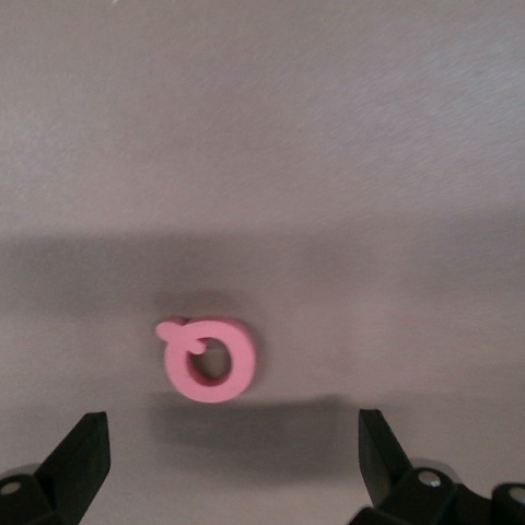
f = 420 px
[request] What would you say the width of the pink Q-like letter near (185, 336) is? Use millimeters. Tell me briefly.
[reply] 33 mm or so.
